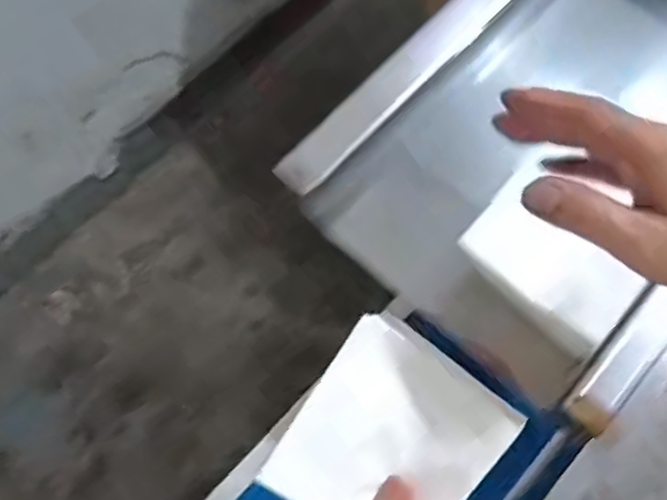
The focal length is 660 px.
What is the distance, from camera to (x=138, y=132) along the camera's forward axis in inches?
64.51

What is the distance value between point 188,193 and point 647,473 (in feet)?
4.064

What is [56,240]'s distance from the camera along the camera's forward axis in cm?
162.1

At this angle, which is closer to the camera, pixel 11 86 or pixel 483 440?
pixel 483 440

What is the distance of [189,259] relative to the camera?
5.503 feet

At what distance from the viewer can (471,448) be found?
1.257 ft

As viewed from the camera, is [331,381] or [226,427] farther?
[226,427]

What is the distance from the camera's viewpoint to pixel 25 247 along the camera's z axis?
1605 millimetres

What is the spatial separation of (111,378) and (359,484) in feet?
4.528

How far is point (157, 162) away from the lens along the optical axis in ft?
5.447

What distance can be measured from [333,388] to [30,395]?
1.451 m

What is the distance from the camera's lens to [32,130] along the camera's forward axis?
65.58 inches

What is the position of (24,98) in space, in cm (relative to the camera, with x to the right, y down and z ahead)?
(-69.1, -33.4, 166.6)

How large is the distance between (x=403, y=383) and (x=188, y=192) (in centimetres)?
136.7

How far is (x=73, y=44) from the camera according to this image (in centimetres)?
169.6

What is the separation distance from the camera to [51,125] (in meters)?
1.679

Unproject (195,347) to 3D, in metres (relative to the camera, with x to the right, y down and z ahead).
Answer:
(-0.330, 0.249, 1.683)

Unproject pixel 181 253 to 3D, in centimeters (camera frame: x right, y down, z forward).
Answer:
(-35.5, 1.7, 167.5)

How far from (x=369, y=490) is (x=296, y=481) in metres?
0.044

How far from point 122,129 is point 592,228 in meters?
1.472

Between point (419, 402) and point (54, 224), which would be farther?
point (54, 224)
